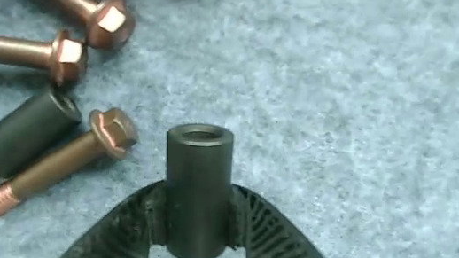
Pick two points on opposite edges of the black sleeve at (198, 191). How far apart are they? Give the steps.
Physical size ≈ 1.8 cm
Edges: (167, 191), (232, 193)
Size in pixels = √((232 − 167)² + (193 − 191)²) = 65 px
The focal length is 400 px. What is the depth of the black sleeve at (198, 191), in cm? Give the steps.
Depth = focal length × physical size ÷ size in pixels = 400 × 1.8 ÷ 65 = 11.1 cm
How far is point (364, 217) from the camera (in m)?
0.152
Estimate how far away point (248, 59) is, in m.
0.152
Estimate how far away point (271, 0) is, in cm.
15.2
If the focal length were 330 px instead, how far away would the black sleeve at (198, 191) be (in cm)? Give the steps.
Depth = focal length × physical size ÷ size in pixels = 330 × 1.8 ÷ 65 = 9.1 cm
